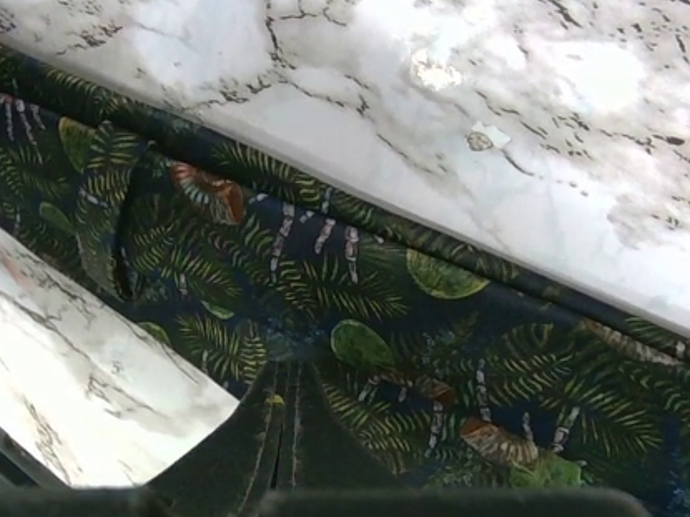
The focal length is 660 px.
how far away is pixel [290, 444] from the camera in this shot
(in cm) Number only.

9.4

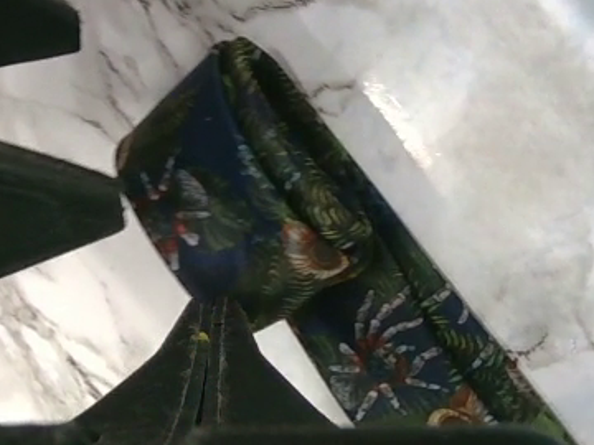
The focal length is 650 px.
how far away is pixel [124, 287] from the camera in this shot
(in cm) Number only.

21.5

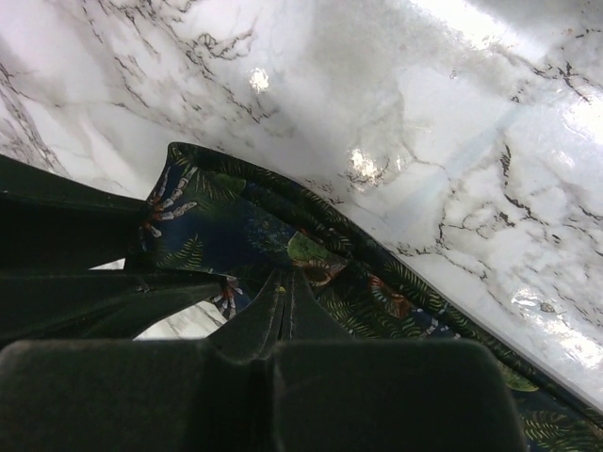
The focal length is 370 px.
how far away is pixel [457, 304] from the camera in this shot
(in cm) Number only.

15.0

